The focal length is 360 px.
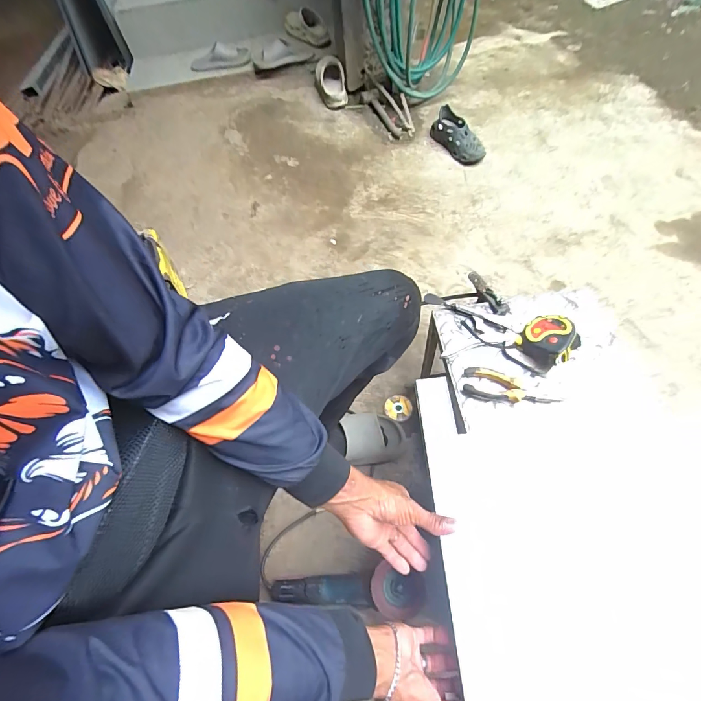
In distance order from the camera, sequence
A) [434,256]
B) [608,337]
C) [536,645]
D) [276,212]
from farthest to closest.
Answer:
[276,212] > [434,256] > [608,337] > [536,645]

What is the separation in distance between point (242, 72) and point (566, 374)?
6.046 feet

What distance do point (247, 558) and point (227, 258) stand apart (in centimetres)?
100.5

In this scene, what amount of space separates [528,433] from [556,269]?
74.9 centimetres

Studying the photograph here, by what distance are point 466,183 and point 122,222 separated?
1.34 meters

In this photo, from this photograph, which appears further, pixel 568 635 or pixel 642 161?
pixel 642 161

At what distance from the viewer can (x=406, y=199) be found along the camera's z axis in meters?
1.29

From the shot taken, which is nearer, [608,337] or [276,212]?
[608,337]

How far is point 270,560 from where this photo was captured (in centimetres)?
75.7

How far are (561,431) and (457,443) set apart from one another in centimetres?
16.4

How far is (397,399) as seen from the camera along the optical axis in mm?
930

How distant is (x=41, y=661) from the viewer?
211 millimetres

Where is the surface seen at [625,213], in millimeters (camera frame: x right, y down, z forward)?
(897, -446, 1202)

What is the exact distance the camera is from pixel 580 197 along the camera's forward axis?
1.24 metres

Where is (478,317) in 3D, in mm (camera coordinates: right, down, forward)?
(233, -59, 669)

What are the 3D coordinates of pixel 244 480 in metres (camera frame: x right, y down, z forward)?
(-0.116, 0.142, 0.395)

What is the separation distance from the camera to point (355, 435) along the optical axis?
33.92 inches

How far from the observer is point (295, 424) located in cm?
38.2

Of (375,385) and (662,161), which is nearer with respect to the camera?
(375,385)

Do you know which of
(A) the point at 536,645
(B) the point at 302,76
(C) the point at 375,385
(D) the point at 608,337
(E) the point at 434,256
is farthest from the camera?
(B) the point at 302,76

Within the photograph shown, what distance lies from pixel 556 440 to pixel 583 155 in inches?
50.42

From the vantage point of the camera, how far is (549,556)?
49.8cm

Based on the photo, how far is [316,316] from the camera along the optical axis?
0.45m
